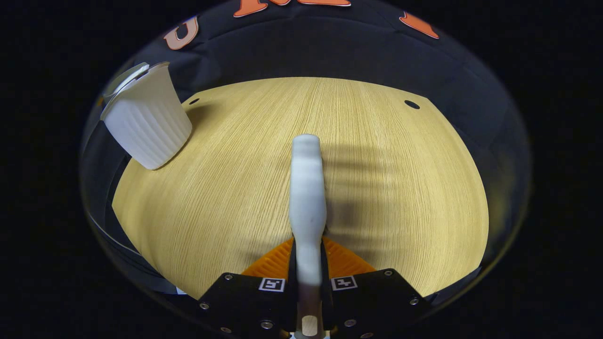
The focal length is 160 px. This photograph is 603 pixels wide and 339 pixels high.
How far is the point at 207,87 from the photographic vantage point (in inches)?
16.53

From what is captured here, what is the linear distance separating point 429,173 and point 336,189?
148 mm

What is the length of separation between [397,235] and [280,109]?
0.295 meters

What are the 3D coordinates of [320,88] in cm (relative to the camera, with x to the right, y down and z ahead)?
(4.4, -23.3, 30.8)

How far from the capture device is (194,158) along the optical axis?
219 mm

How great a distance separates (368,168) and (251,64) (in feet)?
1.550

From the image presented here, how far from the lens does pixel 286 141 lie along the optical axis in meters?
0.213

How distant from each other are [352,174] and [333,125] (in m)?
0.100

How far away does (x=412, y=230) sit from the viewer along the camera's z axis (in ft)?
0.420

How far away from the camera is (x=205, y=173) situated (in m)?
0.197

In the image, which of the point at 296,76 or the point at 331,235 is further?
the point at 296,76

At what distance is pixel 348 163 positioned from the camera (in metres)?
0.188

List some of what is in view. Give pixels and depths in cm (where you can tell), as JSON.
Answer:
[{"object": "white ribbed plastic garbage bin", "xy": [147, 123]}, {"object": "light wooden desktop", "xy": [386, 197], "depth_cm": 15.7}]

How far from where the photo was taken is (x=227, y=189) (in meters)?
0.179

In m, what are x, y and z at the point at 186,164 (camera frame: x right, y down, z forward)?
(-0.211, -0.018, 0.214)

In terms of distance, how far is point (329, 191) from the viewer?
169 millimetres

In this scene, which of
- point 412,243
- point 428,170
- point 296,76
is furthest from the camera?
point 296,76

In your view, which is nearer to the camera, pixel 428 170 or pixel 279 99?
pixel 428 170
